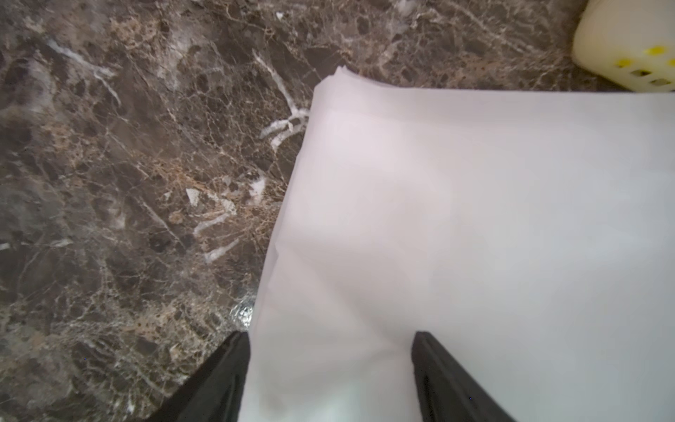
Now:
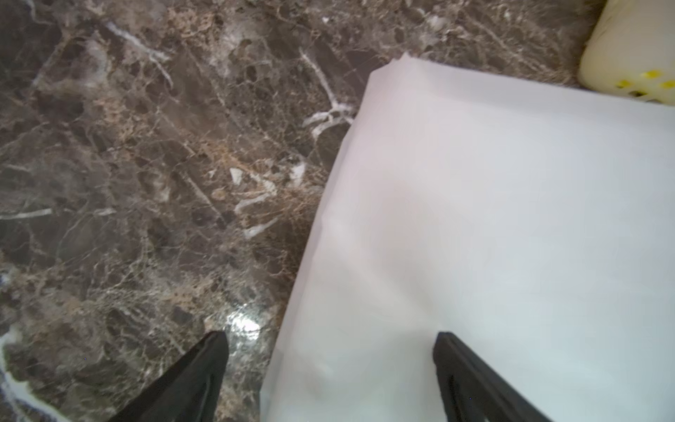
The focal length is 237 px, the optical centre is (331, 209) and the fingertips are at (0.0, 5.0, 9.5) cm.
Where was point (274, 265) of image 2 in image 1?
[237, 289]
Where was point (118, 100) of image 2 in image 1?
[65, 124]
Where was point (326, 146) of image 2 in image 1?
[287, 158]
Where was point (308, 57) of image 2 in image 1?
[263, 60]
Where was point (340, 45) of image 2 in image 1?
[297, 43]
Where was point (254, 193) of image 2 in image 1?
[212, 214]
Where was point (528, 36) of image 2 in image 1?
[512, 12]
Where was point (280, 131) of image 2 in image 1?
[236, 144]
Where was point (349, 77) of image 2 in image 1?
[309, 78]
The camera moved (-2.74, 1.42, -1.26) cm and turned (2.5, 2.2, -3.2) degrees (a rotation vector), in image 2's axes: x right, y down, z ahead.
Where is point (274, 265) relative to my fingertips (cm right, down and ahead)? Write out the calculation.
In image 1: (237, 289)
Lens distortion: small
Without the rotation = (237, 289) rotated by (-2.5, -2.2, 3.2) degrees = (220, 296)
Shift in x = 220 - 274 = -54 px
Pixels from centre = 220 - 331 = -111 px
Depth = (focal length × move right - pixels from centre × move ahead) / shift = (237 × (-2.74) - (-111) × (-1.26)) / (-54) = (-649.38 - 139.86) / (-54) = -789.24 / (-54) = 14.6 cm
Right of the camera ≈ -3.5 cm
Down from the camera ≈ 3.2 cm
From the fingertips = (right, down, depth) - fingertips = (-3.5, 3.2, 14.6) - (0.0, 5.0, 9.5) = (-3.5, -1.8, 5.1) cm
Between the fingers? no
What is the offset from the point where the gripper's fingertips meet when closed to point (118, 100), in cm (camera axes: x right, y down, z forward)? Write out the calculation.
In image 1: (65, 124)
Lens distortion: small
Without the rotation = (65, 124) rotated by (-2.5, -2.2, 3.2) degrees = (53, 117)
Shift in x = 53 - 118 = -65 px
Pixels from centre = 53 - 331 = -278 px
Depth = (focal length × move right - pixels from centre × move ahead) / shift = (237 × (-2.74) - (-278) × (-1.26)) / (-65) = (-649.38 - 350.28) / (-65) = -999.66 / (-65) = 15.4 cm
Right of the camera ≈ -13.9 cm
Down from the camera ≈ -6.7 cm
From the fingertips = (right, down, depth) - fingertips = (-13.9, -6.7, 15.4) - (0.0, 5.0, 9.5) = (-13.9, -11.7, 5.9) cm
Between the fingers? no
